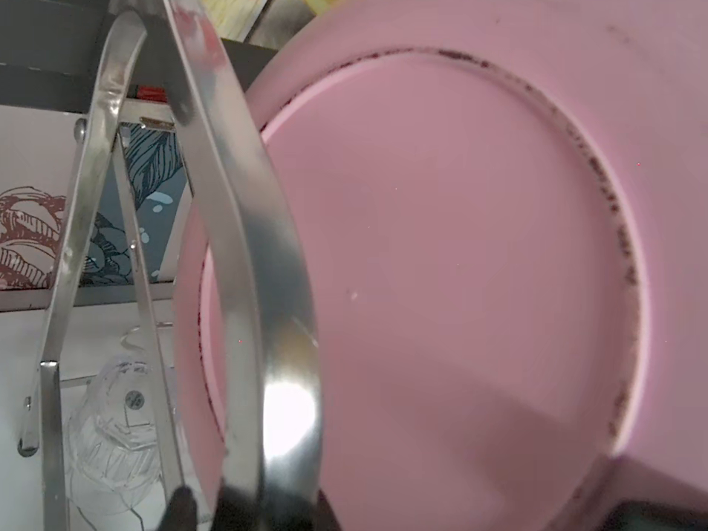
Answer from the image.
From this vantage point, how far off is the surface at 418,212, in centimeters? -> I'd say 12.0 centimeters.
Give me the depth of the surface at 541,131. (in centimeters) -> That's 11.1 centimeters.
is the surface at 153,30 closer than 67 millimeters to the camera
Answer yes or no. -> No
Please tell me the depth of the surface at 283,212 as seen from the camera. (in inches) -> It's roughly 3.4 inches from the lens.
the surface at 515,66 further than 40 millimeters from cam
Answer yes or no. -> Yes
